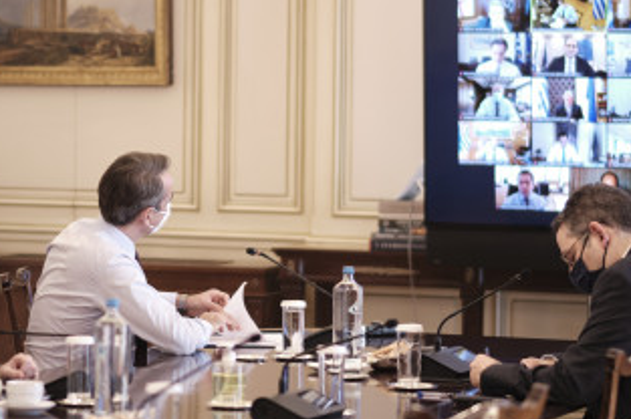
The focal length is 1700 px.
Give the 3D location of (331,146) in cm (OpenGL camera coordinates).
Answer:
(7, 27, -729)

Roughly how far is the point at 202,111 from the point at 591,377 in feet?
11.2

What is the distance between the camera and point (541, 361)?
4703mm

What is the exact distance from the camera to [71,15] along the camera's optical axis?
7.56 m

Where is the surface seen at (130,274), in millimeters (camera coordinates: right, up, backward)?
(-547, -193, -4998)

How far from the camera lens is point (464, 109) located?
672 centimetres

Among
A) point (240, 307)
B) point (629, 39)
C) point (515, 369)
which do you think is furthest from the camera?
point (629, 39)

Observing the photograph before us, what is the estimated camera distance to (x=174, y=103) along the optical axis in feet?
24.6

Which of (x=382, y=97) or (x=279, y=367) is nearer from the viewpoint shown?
(x=279, y=367)

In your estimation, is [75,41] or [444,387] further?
[75,41]

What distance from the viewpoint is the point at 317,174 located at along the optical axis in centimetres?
734

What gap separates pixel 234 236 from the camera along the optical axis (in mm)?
7427

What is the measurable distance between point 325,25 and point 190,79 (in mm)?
677

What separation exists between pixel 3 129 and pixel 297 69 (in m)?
1.44

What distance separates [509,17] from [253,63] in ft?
4.21

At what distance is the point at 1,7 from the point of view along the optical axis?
25.1ft

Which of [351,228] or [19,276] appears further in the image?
[351,228]

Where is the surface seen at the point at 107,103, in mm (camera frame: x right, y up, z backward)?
(-932, 475, -7596)

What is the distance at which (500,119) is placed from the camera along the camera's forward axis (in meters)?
6.70

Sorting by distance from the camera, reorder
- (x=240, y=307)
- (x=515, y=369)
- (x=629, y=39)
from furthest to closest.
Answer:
(x=629, y=39), (x=240, y=307), (x=515, y=369)

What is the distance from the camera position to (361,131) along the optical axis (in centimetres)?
726

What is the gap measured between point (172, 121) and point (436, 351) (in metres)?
2.91

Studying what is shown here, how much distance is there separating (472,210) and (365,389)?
234 centimetres
